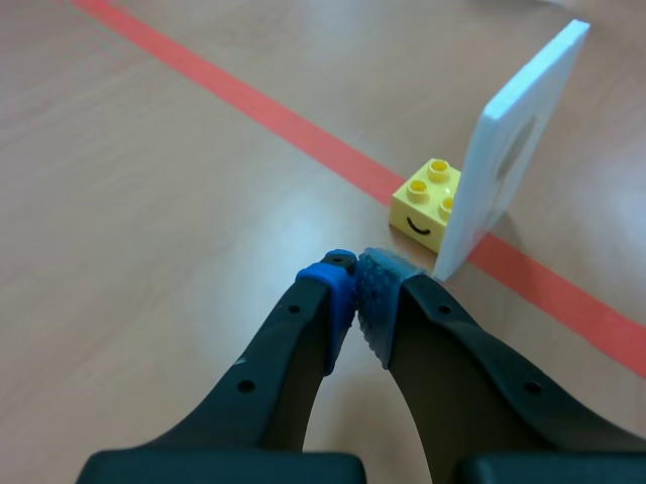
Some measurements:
When you look at this picture and think about how far things are from the camera, which would you say is nearer, pixel (x=62, y=50) or pixel (x=473, y=286)? Format: JSON
Answer:
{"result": "pixel (x=473, y=286)"}
How far does pixel (x=370, y=385) lie from the point of view of this shot? Measure in inches. Format: JSON
Answer:
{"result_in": 5.7}
How much more distant from the viewpoint is pixel (x=142, y=73) than pixel (x=76, y=264)? Measure in inches. Format: JSON
Answer:
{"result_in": 3.1}
When you look at this photo, can you tell me which of the two, pixel (x=306, y=250) or pixel (x=359, y=444), is positioned farther away from the camera that took it? Format: JSON
Answer:
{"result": "pixel (x=306, y=250)"}
Estimate how far pixel (x=359, y=444) lies from pixel (x=76, y=264) in the physical scene. Measure in inches. Format: JSON
Answer:
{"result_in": 5.6}
